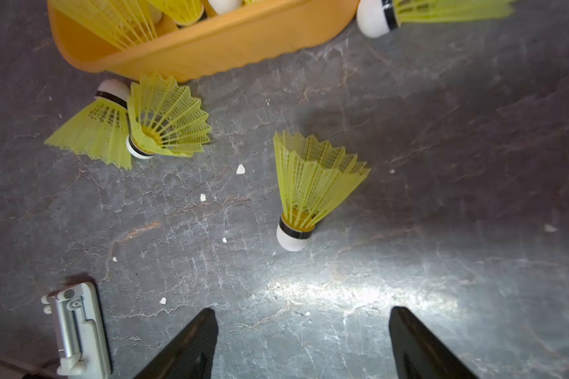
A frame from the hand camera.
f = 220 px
Q1. Gripper's trailing side when heading for the corner shuttlecock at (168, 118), camera view: right or left?
A) right
B) left
A1. A)

Q2. If the gripper slid straight sideways into the corner shuttlecock, which side of the corner shuttlecock, as the camera sees it, would take the hit, left or right?
A) left
B) right
A2. B)

